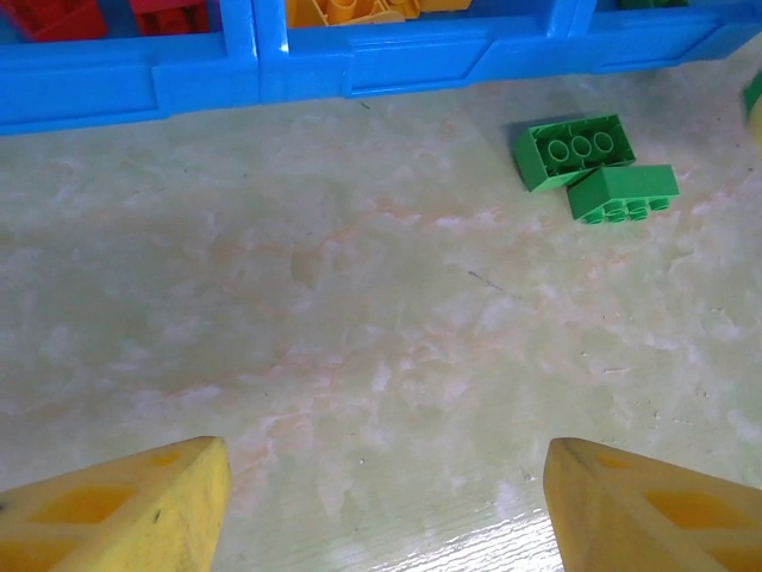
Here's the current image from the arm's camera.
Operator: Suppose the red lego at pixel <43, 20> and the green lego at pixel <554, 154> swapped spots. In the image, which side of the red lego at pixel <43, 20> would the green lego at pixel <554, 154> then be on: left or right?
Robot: left
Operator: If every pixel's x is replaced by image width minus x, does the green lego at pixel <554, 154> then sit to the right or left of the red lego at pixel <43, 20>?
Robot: left
